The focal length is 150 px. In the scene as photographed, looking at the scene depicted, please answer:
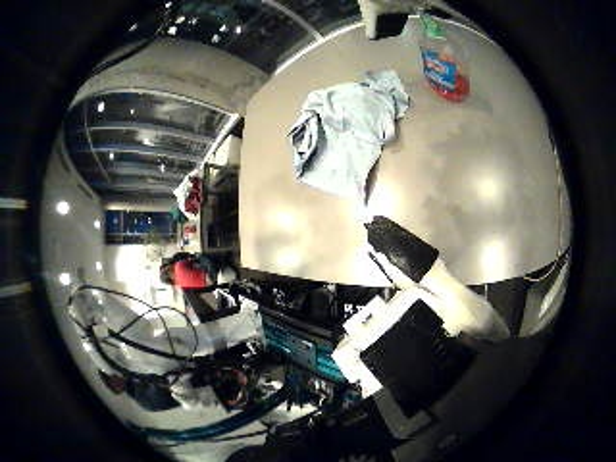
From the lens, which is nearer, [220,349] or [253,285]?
[220,349]

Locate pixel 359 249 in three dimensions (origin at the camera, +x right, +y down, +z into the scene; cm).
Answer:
(10.9, 4.4, 29.3)

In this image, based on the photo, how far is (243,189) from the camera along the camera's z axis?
614mm

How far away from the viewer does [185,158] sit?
8.981 feet

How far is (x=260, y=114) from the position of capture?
0.561 metres

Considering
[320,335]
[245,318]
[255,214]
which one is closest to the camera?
[320,335]

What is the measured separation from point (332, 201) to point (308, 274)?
0.194 meters

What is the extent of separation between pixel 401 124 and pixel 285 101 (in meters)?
0.456

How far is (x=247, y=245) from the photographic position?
0.575 meters

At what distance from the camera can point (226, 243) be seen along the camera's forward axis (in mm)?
2231

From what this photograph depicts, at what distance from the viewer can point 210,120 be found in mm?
2133

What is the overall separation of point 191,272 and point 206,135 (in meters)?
2.759

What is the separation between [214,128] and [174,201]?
3367 mm

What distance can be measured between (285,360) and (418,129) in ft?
2.213

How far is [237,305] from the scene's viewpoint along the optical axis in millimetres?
725

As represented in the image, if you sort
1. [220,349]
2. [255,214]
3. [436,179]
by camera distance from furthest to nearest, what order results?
1. [255,214]
2. [220,349]
3. [436,179]

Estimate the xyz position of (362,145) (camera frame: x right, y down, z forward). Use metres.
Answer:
(0.122, -0.180, 0.279)

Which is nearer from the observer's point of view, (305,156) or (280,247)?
(305,156)

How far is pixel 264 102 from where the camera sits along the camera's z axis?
1.799ft

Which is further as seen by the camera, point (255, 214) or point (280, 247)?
point (255, 214)

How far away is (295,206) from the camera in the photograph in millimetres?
408

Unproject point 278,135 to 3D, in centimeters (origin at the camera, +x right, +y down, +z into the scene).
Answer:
(-10.3, -33.8, 47.3)

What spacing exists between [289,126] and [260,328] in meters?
0.682
